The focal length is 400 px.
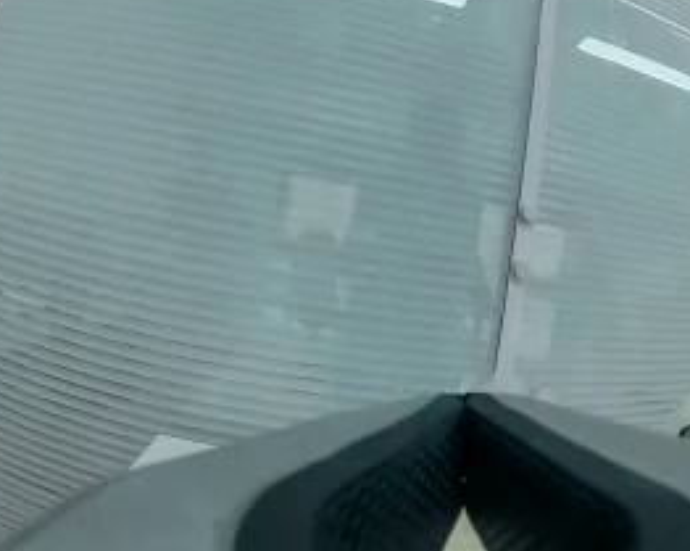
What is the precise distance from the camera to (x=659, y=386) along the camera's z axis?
63.8 cm

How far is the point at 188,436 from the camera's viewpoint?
65.0 centimetres

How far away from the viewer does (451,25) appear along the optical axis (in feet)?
1.944

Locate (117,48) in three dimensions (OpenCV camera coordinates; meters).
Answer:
(-0.408, -0.357, 0.602)

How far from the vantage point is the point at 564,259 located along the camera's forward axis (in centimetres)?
62.2

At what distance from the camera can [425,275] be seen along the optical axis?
62.9cm

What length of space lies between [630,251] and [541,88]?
360 millimetres

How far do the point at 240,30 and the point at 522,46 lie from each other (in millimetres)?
499

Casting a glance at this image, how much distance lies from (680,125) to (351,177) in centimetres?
69.8

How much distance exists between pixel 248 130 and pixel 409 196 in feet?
0.900

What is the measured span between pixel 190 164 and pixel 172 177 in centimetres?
3.6

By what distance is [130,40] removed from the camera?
0.601 metres

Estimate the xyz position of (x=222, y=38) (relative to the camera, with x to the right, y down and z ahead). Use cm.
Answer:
(-22.1, -37.7, 60.0)

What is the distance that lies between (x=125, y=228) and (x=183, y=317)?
0.542ft

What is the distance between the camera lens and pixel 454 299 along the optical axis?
24.88 inches

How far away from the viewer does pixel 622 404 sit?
64.1 centimetres

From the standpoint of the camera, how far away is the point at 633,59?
1.915 ft

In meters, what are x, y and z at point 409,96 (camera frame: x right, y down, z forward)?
(0.096, -0.293, 0.605)
